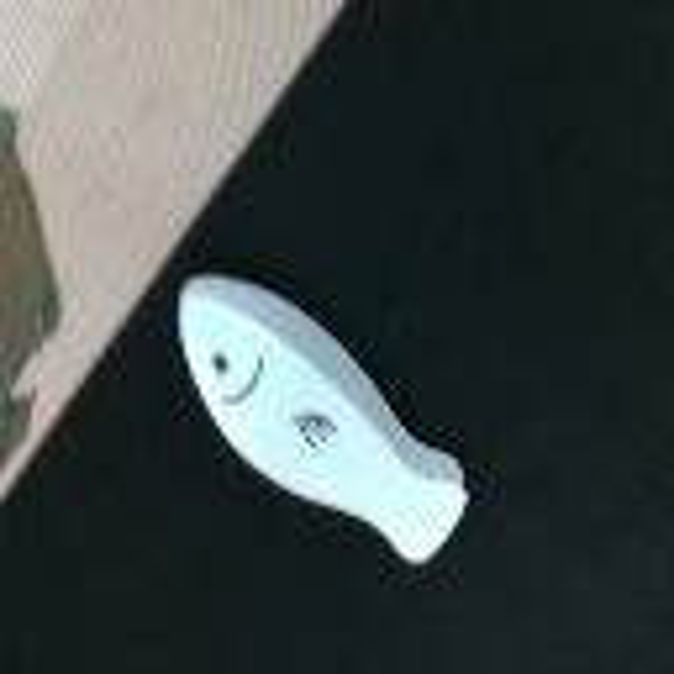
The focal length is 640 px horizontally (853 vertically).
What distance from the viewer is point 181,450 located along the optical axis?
18.1 centimetres

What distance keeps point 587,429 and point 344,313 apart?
7.3 centimetres

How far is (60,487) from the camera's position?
0.19m

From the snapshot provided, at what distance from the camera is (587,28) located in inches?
5.38

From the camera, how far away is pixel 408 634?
0.21 m

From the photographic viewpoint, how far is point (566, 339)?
168mm

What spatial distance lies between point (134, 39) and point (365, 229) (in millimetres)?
60

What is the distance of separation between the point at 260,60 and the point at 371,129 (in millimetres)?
27

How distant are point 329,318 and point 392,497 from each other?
0.143 feet

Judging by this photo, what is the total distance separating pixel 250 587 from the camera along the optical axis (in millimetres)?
203

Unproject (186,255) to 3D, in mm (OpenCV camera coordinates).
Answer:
(-36, -16, 156)

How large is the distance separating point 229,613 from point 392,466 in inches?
2.83

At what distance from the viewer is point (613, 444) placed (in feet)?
0.59

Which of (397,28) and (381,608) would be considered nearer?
(397,28)

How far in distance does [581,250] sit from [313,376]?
70mm

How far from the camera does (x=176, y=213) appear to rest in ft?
0.50

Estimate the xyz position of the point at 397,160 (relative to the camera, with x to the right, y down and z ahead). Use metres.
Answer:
(0.014, -0.032, 0.148)

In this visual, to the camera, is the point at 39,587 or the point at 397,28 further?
the point at 39,587

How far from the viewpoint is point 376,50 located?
13.8 centimetres

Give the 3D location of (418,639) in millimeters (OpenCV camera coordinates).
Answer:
(28, 74, 216)
